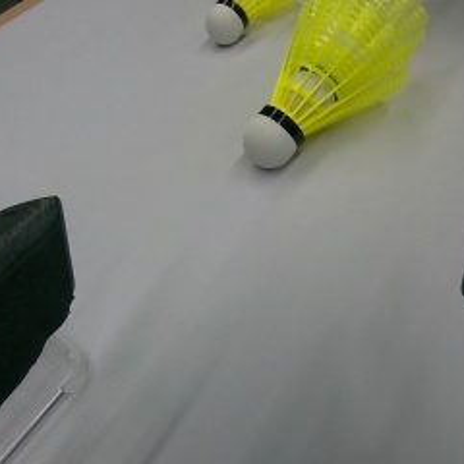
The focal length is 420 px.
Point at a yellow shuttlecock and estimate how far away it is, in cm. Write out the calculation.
Location: (358, 37)
Edge pixels: (287, 59), (378, 101)
Size in the image = √((378 − 287)² + (101 − 59)²) = 100 px
Actual size ≈ 5.2 cm
Depth = focal length × actual size ÷ size in the image = 420 × 5.2 ÷ 100 = 21.8 cm
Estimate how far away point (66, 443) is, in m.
0.15
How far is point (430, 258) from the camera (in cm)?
16.6
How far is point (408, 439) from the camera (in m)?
0.13
